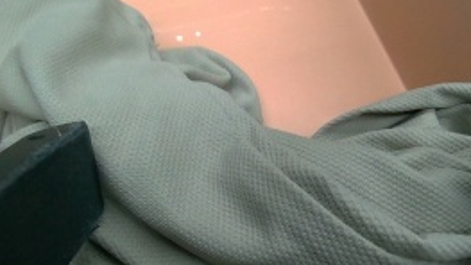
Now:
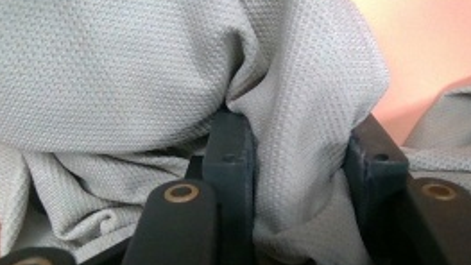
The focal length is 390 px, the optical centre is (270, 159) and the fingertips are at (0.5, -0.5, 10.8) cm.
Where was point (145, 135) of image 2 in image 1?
[175, 145]
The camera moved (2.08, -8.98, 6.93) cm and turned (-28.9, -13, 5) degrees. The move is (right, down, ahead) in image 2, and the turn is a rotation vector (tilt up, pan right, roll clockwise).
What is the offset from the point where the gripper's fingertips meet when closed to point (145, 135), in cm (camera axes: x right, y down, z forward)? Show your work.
Same point in image 1: (175, 145)
Lens distortion: small
With the camera's turn undone = (175, 145) rotated by (28.9, 13, -5) degrees = (249, -65)
Parallax in y = -65 − 135 = -200 px
Pixels from centre = -65 − 159 = -224 px
Depth = (focal length × move down − pixels from centre × move ahead) ÷ parallax = (390 × (-8.98) − (-224) × 6.93) ÷ (-200) = (-3502.2 − (-1552.32)) ÷ (-200) = -1949.88 ÷ (-200) = 9.7 cm
Right of the camera = (x − centre x) × depth ÷ focal length = (145 − 270) × 9.7 ÷ 390 = -3.1 cm
Down from the camera = (y − centre y) × depth ÷ focal length = (135 − 159) × 9.7 ÷ 390 = -0.6 cm
Offset = (right, down, depth) − fingertips = (-3.1, -0.6, 9.7) − (0.5, -0.5, 10.8) = (-3.6, -0.1, -1.1) cm
Is that point where the fingertips would close? maybe
